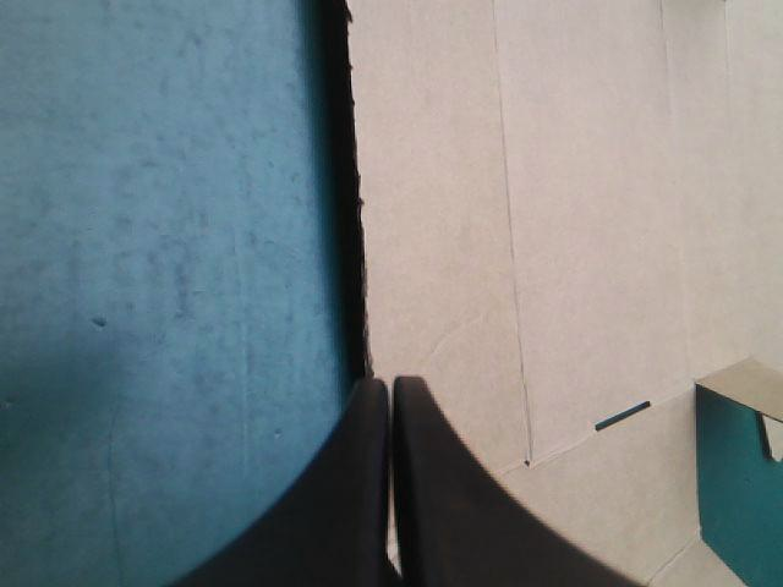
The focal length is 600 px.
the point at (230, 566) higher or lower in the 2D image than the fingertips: Lower.
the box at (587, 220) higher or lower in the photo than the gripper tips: Higher.
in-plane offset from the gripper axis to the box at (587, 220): Right by 0.11 m, down by 0.02 m.
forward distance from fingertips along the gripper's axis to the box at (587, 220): 0.21 m.
